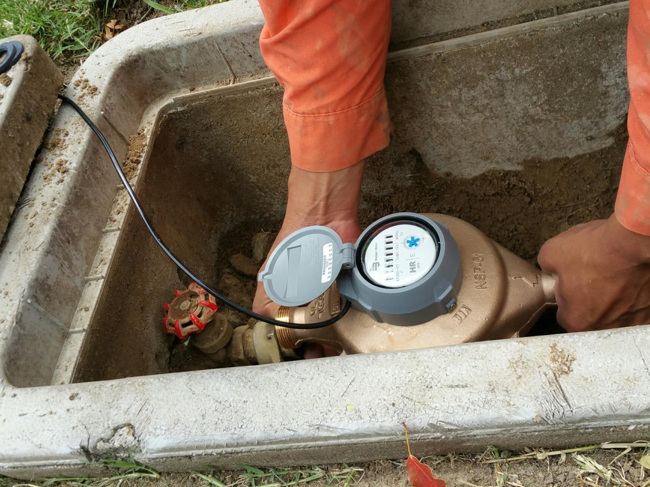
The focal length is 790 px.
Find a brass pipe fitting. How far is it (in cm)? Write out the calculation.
Location: (473, 316)
Opposite edges: (277, 340), (552, 278)
Apparent size = sqrt((552 - 277)**2 + (340 - 278)**2) = 282 px
Physical size ~ 20.5 cm
Distance from the camera = focal length * physical size / apparent size = 790 * 20.5 / 282 = 57.4 cm
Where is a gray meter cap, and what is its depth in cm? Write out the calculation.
Location: (371, 270)
Opposite edges: (263, 268), (459, 270)
Apparent size = sqrt((459 - 263)**2 + (270 - 268)**2) = 196 px
Physical size ~ 13.3 cm
Distance from the camera = focal length * physical size / apparent size = 790 * 13.3 / 196 = 53.6 cm
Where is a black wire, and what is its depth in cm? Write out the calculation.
Location: (168, 251)
Opposite edges: (59, 96), (318, 327)
Apparent size = sqrt((318 - 59)**2 + (327 - 96)**2) = 347 px
Physical size ~ 27.3 cm
Distance from the camera = focal length * physical size / apparent size = 790 * 27.3 / 347 = 62.2 cm
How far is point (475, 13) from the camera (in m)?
0.650
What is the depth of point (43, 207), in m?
0.583
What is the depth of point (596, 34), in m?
0.645
